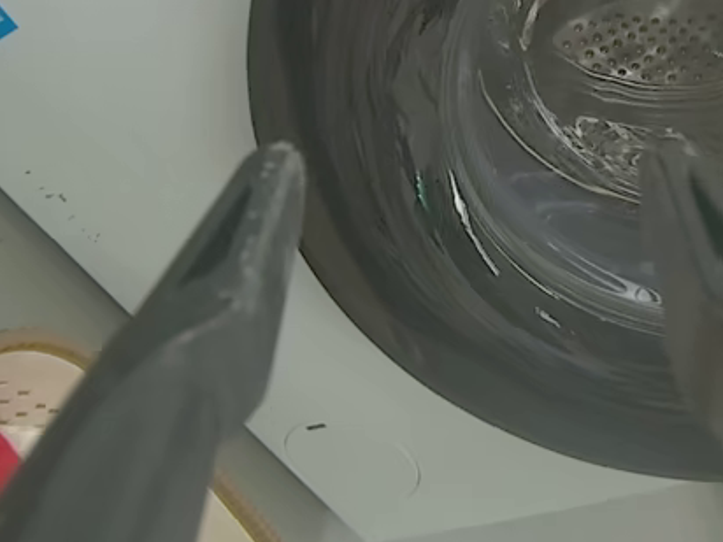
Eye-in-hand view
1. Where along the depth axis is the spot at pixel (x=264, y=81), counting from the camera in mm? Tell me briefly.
Estimated at 463 mm.
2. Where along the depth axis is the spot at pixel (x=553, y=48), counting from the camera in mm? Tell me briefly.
Estimated at 471 mm.
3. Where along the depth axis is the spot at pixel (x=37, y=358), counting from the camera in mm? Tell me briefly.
Estimated at 499 mm.
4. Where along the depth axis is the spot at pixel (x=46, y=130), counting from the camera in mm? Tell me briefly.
Estimated at 586 mm.
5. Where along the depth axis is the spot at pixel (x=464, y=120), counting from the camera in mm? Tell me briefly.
Estimated at 487 mm.
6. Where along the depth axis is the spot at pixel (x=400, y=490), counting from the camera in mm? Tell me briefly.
Estimated at 773 mm.
